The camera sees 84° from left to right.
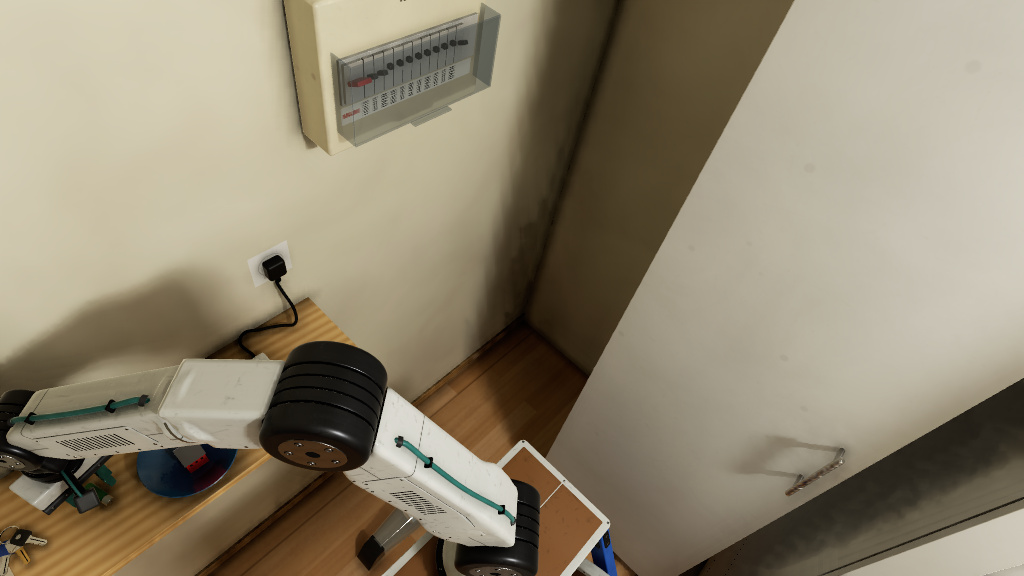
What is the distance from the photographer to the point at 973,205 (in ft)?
2.20

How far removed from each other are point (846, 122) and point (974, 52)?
0.14m

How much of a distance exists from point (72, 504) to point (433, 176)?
0.85m

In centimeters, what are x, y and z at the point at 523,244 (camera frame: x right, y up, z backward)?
(3.9, 14.7, -191.7)

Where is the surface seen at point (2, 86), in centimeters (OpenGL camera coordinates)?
(-52.2, 20.6, -58.3)

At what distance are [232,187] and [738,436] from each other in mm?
1035

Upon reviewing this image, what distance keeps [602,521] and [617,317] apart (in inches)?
37.96

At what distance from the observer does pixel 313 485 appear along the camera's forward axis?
184.4 centimetres

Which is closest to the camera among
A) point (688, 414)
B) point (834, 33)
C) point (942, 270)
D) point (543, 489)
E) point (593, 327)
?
point (834, 33)

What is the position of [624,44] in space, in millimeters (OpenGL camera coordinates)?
(285, 616, -1438)

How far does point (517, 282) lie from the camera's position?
211.0 centimetres

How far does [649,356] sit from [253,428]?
843 millimetres

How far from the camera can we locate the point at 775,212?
847mm

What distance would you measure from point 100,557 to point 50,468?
20.8 centimetres

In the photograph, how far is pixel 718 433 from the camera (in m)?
1.19

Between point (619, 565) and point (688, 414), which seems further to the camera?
point (619, 565)

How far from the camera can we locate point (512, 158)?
148.4 cm

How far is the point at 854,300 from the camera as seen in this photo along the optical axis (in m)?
0.83

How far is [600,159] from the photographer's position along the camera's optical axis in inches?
66.35

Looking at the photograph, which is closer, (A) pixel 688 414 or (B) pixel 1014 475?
(B) pixel 1014 475

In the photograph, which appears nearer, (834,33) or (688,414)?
(834,33)

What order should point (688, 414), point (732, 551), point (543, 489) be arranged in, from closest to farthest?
point (543, 489), point (688, 414), point (732, 551)

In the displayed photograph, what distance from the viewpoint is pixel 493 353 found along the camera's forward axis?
2.30 m
